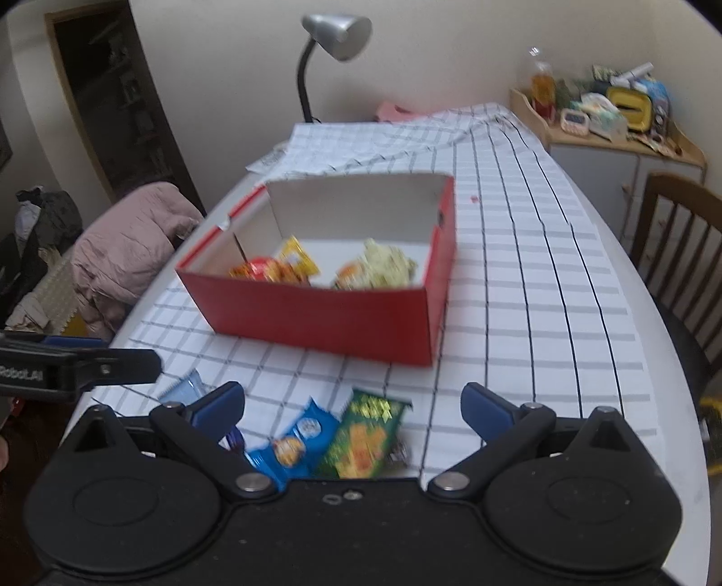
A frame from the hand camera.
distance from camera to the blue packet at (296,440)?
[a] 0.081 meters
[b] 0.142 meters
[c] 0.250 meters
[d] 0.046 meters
c
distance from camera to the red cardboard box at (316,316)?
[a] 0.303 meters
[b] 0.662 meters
a
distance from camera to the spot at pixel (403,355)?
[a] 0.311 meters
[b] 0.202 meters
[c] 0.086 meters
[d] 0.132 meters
a
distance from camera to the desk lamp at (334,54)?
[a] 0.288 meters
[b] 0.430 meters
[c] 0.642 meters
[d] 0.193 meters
c
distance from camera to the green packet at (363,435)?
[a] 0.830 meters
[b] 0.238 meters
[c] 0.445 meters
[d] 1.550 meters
b
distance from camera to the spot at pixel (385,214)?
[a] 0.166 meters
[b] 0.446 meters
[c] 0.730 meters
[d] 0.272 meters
b
